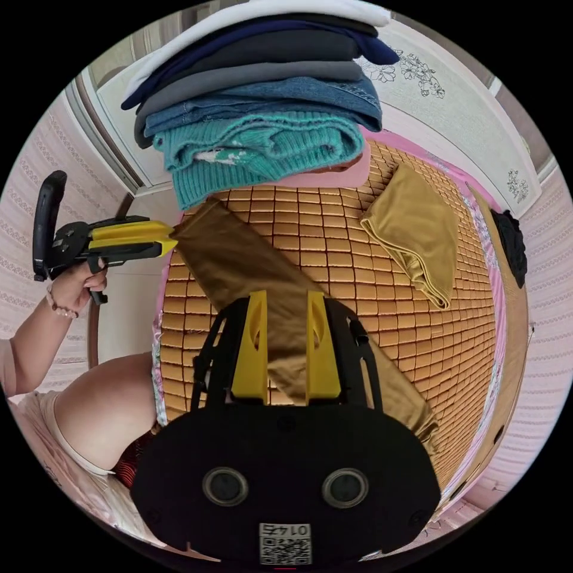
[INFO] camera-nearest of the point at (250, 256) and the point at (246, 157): The point at (246, 157).
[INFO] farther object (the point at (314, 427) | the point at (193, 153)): The point at (193, 153).
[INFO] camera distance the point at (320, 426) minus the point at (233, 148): -0.092 m.
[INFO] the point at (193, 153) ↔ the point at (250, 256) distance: 0.146 m.
